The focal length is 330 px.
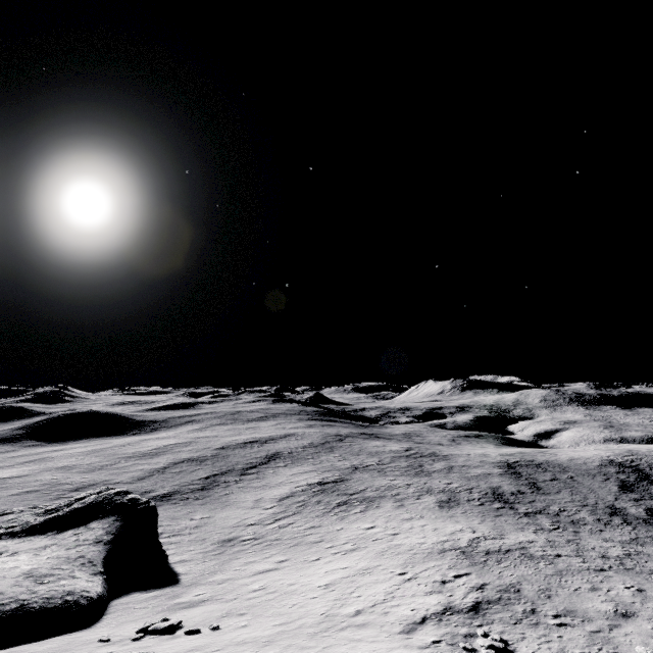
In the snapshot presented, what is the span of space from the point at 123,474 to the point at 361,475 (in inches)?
1706

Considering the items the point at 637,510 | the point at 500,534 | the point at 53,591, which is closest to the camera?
the point at 53,591

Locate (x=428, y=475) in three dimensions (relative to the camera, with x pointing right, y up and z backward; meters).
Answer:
(15.50, -22.82, -49.84)

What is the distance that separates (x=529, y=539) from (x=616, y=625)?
13629mm

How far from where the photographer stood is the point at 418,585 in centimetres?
1928

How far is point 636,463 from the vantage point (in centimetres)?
5516

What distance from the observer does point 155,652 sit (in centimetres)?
1347

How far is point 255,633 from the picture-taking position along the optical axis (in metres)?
14.9

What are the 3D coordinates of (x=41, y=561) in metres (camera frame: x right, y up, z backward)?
(-19.68, -16.23, -22.53)

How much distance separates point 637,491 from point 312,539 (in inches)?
1738

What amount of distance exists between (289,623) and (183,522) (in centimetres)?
2913

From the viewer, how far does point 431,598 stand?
700 inches

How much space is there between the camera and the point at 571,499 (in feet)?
131

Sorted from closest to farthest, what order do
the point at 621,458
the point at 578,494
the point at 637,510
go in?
the point at 637,510, the point at 578,494, the point at 621,458

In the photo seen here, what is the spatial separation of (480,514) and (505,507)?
4772mm

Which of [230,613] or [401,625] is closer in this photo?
[401,625]

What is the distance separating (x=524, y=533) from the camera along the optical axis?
1153 inches

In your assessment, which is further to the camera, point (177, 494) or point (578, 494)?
point (177, 494)

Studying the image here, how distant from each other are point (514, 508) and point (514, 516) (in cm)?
278

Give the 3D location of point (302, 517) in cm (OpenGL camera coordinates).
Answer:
(-271, -2164, -3694)

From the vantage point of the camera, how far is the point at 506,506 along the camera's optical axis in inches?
1463

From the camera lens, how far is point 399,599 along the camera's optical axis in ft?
58.3
